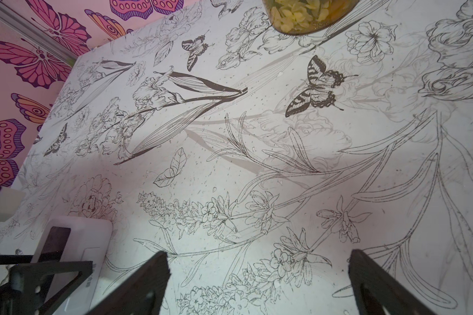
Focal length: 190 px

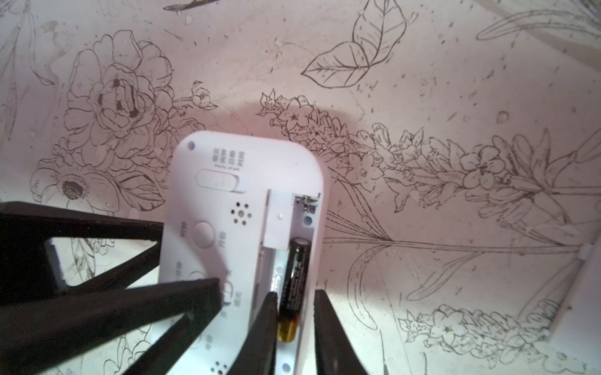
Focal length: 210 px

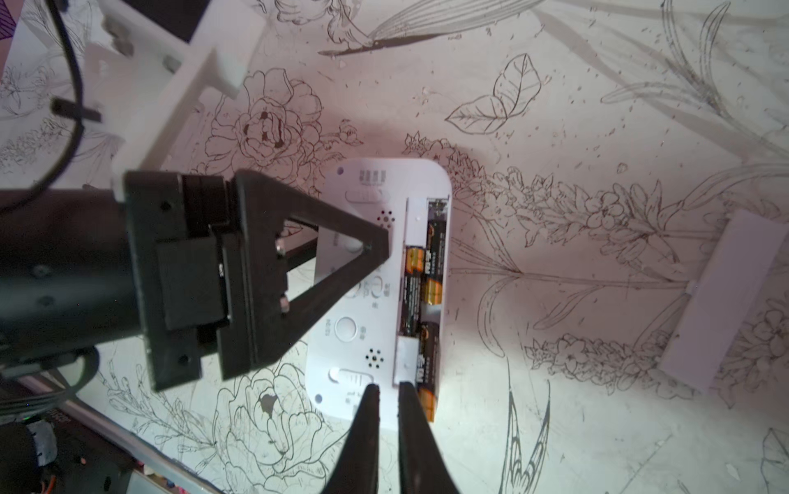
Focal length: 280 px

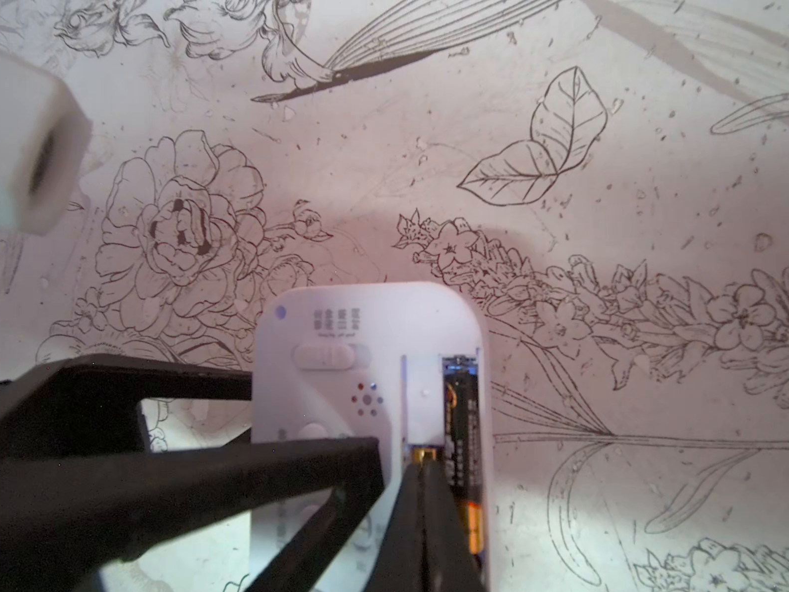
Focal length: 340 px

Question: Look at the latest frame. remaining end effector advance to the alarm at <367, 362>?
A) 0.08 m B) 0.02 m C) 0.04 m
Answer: B

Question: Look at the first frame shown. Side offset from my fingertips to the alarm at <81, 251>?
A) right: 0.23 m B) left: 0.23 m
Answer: B

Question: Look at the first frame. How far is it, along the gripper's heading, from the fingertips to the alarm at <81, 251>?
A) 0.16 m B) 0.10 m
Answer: B

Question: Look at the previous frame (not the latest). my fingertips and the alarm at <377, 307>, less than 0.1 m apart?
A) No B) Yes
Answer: B

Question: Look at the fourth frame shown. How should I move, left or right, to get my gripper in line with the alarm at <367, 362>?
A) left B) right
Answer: A

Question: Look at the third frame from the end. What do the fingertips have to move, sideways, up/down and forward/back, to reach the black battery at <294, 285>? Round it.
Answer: left: 0.00 m, up: 0.01 m, forward: 0.00 m

